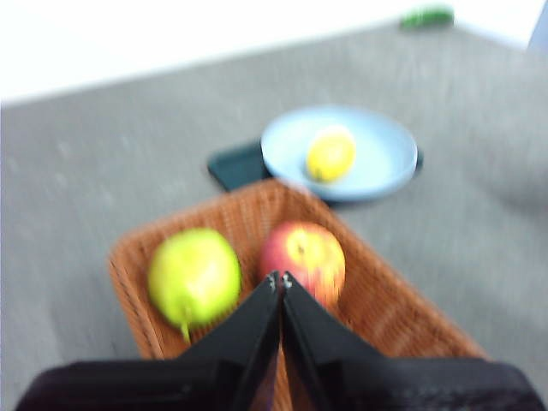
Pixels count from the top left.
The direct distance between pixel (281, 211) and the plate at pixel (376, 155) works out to 20.6 cm.
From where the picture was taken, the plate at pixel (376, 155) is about 54.4 cm away.
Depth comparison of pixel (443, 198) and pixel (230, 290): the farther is pixel (443, 198).
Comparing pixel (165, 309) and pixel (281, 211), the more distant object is pixel (281, 211).
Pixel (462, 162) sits 54.5 cm from the camera.
